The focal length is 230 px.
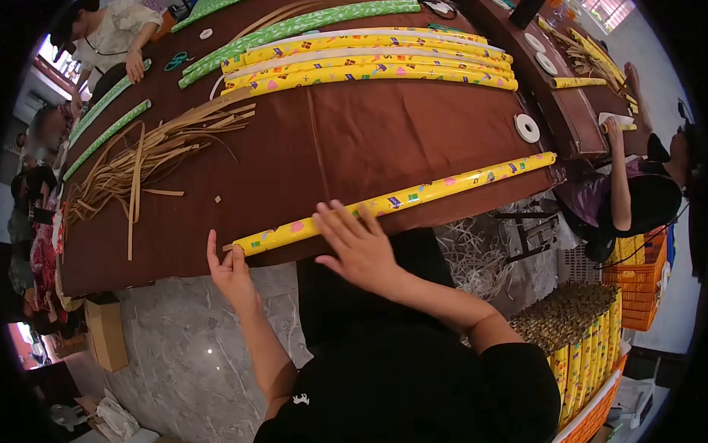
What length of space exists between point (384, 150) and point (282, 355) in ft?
1.33

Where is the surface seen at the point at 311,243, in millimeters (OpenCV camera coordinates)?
(-78, 41, 426)

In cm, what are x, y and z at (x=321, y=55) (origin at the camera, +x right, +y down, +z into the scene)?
(-6.8, -34.7, 39.5)

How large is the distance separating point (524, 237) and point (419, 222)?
3.265 feet

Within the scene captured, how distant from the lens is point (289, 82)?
0.39 meters

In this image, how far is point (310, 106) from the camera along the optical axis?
0.41 m

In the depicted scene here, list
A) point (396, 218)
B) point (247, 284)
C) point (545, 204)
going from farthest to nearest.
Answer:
1. point (545, 204)
2. point (396, 218)
3. point (247, 284)

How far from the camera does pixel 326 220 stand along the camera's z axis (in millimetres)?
345

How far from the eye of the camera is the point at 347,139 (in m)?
0.40

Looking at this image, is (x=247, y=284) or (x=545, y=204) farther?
(x=545, y=204)

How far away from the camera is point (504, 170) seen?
373 millimetres

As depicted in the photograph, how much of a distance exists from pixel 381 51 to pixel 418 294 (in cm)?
47.8

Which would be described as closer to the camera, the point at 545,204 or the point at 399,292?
the point at 399,292

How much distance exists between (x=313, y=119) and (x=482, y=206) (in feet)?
1.21

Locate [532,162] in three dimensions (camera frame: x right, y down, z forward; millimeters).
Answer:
(378, -127, 375)

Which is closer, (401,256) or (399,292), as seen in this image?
(399,292)

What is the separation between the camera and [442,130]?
1.349 feet

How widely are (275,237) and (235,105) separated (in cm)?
30.2

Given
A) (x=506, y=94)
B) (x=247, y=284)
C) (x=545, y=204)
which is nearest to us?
(x=247, y=284)

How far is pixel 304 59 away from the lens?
1.291ft

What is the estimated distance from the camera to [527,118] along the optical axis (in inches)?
16.04

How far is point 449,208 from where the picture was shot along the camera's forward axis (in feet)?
1.31

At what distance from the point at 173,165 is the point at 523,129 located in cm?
78.6
